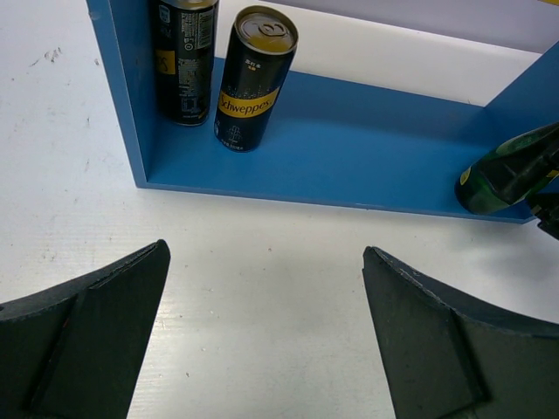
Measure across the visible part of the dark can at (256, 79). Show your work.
Actual size ≈ 5.3 cm
Opposite edges: (224, 72), (281, 86)
Apparent size = sqrt((281 - 224)^2 + (86 - 72)^2) = 59 px
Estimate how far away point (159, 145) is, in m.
0.38
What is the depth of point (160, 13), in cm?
27.7
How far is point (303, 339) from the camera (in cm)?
33.7
